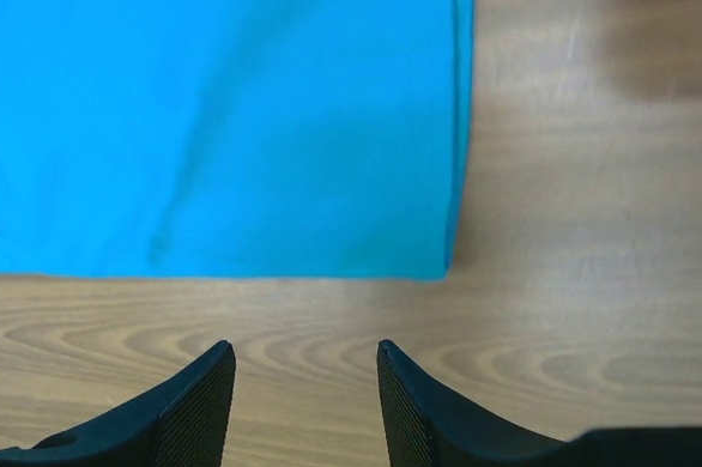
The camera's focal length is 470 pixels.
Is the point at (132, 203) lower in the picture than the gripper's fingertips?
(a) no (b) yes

a

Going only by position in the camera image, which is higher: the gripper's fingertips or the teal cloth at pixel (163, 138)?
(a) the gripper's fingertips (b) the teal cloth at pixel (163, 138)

b

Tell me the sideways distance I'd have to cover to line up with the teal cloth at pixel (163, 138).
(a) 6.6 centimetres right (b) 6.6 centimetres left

b

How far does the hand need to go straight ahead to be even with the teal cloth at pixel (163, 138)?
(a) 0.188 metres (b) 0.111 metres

b

